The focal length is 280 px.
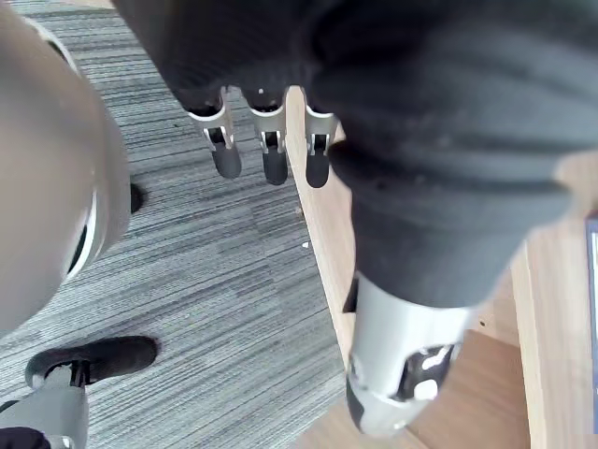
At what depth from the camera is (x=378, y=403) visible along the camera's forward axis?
6.4 centimetres

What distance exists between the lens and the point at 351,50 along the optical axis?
3.5 centimetres

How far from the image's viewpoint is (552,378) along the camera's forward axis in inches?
11.42

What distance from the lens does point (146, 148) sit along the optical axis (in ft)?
1.723

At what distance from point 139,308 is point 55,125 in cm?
45.6

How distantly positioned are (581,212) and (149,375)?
705 millimetres

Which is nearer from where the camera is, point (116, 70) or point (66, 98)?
point (66, 98)

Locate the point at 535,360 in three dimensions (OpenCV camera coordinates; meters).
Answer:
(0.229, 0.129, 0.287)

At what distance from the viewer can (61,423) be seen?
13.74 inches

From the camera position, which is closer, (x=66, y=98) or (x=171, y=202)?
(x=66, y=98)

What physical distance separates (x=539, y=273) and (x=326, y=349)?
0.546 m

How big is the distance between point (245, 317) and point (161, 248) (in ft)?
0.742

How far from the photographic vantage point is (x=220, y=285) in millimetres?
596

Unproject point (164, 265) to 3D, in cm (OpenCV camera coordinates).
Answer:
(-27.7, 6.3, 54.9)

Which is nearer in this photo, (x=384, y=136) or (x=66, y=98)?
(x=384, y=136)

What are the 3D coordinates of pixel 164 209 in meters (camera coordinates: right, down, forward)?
(-0.274, -0.045, 0.544)

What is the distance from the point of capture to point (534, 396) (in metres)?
0.303

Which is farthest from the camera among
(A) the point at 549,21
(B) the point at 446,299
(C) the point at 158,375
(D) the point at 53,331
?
(C) the point at 158,375

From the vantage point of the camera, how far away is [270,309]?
25.49 inches

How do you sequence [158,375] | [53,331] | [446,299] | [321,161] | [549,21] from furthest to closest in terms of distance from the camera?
[158,375] > [53,331] > [321,161] > [446,299] > [549,21]

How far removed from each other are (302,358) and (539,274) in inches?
21.65

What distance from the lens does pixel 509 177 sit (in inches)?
1.34

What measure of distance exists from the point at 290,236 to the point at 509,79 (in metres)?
0.632
